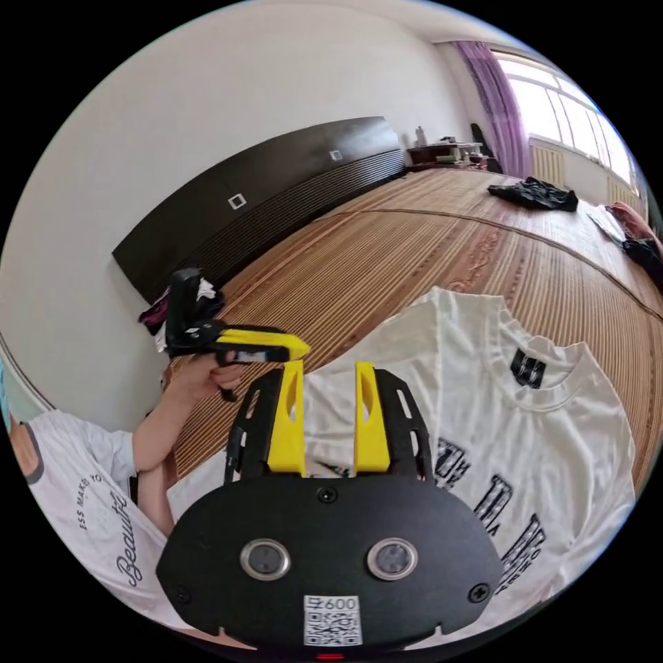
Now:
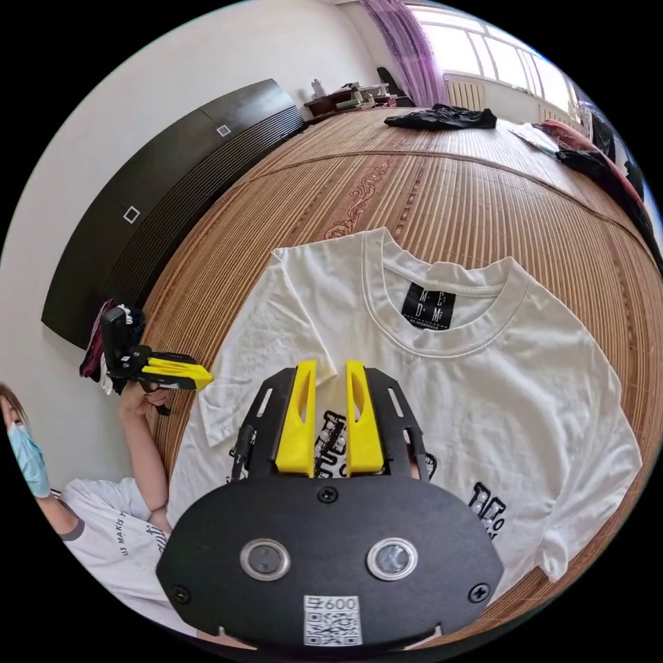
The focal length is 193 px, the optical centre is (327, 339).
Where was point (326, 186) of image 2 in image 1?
[444, 241]
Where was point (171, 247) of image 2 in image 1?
[265, 246]
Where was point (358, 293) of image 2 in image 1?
[477, 345]
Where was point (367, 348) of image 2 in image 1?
[480, 392]
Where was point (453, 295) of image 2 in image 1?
[544, 364]
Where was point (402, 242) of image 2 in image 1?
[511, 311]
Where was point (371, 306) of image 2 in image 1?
[487, 359]
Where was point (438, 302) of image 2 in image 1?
[534, 367]
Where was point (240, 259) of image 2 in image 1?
[357, 281]
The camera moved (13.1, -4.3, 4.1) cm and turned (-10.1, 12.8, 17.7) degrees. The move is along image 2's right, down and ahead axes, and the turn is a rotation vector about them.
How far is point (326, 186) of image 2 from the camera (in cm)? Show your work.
In image 1: (444, 241)
Lens distortion: too large to triangulate
Depth by eye ≈ 42.5 cm
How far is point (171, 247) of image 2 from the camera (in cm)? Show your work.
In image 1: (265, 246)
Lens distortion: too large to triangulate
Depth by eye ≈ 92.8 cm
